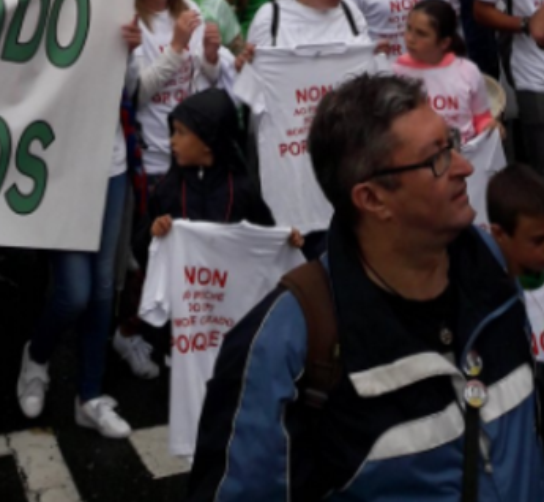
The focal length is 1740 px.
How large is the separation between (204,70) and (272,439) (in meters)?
4.21

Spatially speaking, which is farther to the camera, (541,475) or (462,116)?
(462,116)

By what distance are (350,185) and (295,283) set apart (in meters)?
0.22

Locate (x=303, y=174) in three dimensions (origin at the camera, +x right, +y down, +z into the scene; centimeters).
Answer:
(12, -29, 666)

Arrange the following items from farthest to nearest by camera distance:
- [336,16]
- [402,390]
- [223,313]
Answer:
[336,16] → [223,313] → [402,390]

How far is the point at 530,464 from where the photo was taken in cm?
284

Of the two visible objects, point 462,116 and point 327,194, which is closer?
point 327,194

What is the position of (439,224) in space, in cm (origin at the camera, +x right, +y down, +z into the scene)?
(27, -4, 280)

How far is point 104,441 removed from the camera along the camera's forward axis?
6273 millimetres

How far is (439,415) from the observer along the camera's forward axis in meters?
2.70

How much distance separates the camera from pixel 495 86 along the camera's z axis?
695cm

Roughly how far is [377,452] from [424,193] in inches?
16.8

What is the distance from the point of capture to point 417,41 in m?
6.49

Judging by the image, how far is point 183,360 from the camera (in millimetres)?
5643

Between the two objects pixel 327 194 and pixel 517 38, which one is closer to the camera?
pixel 327 194

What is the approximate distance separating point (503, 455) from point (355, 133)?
22.2 inches

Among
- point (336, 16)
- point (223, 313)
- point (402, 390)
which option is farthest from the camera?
point (336, 16)

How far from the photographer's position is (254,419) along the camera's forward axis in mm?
2664

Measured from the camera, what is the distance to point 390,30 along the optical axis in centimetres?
770

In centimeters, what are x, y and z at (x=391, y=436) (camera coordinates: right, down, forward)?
(18, 28, 267)

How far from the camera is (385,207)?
2817mm

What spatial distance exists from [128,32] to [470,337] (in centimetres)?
358

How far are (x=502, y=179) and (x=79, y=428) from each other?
2665 mm
